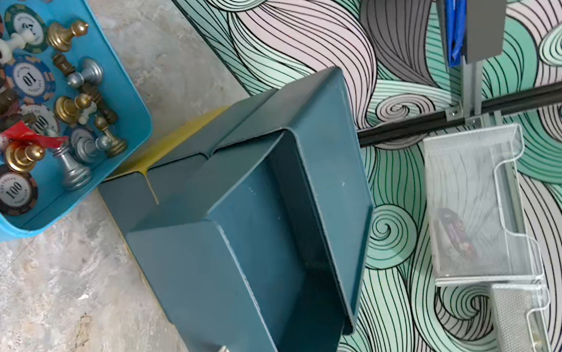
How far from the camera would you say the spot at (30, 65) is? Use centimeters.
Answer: 29.1 cm
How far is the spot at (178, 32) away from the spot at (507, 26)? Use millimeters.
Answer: 546 mm
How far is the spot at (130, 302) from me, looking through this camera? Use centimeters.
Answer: 35.1 cm
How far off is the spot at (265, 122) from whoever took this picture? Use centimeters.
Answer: 28.9 cm
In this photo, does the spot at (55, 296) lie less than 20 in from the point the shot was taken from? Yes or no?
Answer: yes
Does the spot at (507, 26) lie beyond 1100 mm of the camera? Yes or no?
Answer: no
